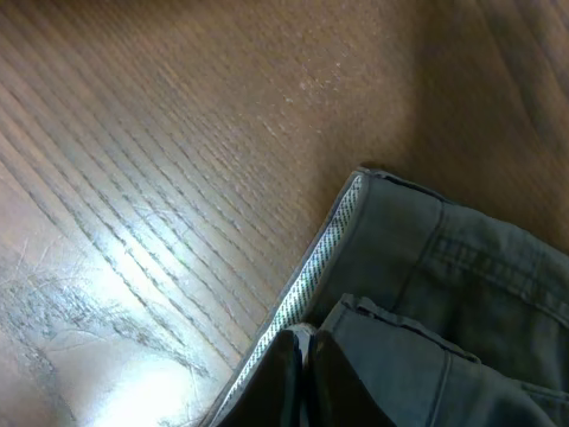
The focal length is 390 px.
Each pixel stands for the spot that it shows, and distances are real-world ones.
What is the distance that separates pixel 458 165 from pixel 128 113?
142 millimetres

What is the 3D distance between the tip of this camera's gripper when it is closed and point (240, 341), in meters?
0.08

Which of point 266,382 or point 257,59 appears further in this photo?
point 257,59

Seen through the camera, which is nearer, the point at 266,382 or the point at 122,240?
the point at 266,382

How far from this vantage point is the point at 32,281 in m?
0.17

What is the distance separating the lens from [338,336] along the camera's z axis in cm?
15.9

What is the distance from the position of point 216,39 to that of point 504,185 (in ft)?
0.46

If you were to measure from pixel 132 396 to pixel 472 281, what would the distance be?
0.520 feet

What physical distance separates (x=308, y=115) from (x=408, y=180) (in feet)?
0.17

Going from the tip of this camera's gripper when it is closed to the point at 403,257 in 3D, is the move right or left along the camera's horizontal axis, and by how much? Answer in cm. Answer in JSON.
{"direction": "right", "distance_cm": 4.6}

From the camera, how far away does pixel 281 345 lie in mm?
84

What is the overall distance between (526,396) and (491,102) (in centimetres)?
13.4

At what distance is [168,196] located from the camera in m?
0.16

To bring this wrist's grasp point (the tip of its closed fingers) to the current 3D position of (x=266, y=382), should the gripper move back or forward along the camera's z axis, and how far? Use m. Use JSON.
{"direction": "back", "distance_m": 0.026}

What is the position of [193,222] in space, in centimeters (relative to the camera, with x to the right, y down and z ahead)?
(-3.8, 0.4, 16.6)

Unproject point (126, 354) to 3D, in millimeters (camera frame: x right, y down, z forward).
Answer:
(-69, 61, 171)

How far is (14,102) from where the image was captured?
15.9 cm

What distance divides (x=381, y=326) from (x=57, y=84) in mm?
165

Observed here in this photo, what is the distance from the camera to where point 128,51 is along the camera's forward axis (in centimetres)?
15.8

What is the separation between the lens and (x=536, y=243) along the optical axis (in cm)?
16.3

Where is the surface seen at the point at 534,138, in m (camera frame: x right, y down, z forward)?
(0.111, -0.034, 0.165)

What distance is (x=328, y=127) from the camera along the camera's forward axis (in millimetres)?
163

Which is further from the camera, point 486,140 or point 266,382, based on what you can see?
point 486,140

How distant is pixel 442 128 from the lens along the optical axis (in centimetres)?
16.4

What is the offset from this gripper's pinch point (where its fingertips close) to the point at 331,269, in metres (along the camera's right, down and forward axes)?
(0.015, -0.010, 0.066)
